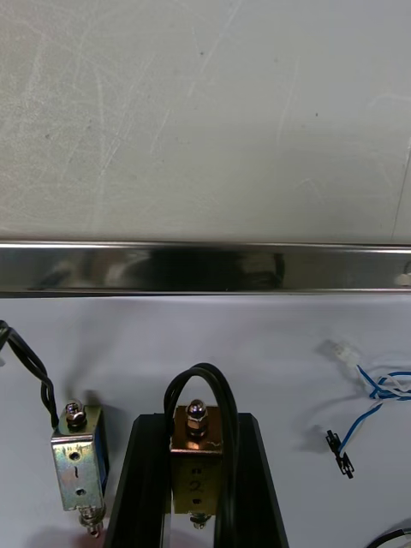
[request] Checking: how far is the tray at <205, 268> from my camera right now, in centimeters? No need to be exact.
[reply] 11 cm
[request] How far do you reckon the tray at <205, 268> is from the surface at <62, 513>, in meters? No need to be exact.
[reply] 0.11 m
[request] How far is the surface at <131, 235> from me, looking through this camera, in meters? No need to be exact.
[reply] 0.10 m
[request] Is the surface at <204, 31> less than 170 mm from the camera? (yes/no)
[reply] yes
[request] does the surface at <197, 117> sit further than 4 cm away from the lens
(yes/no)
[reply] yes
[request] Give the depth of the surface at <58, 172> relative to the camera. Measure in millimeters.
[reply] 98 mm
